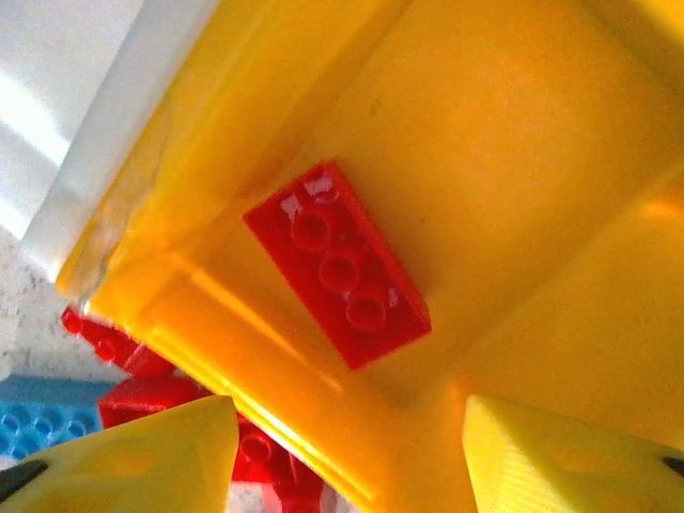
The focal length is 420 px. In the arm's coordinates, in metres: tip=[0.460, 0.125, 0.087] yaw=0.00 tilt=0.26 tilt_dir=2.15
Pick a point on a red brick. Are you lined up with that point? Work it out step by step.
Red brick: at (340, 276)
Where the gripper would land: (368, 335)
Gap right in the picture ~ -0.009 m
Gap up in the picture ~ 0.019 m
Picture right, in the arm's axes = (cos(yaw), sin(yaw)) = (cos(0.00), sin(0.00)) = (1.000, 0.000)
Picture up, in the arm's axes = (-sin(yaw), cos(yaw)) = (0.000, 1.000)
Move = gap right * picture right + gap up * picture up = -0.009 * (1.000, 0.000) + 0.019 * (0.000, 1.000) = (-0.009, 0.019) m
Goal = tip + move = (0.460, 0.125) + (-0.009, 0.019) = (0.451, 0.144) m
Distance to move = sqrt((-0.009)**2 + 0.019**2) = 0.021 m
Lined up (within 0.02 m)? 0.021 >= 0.02, so no
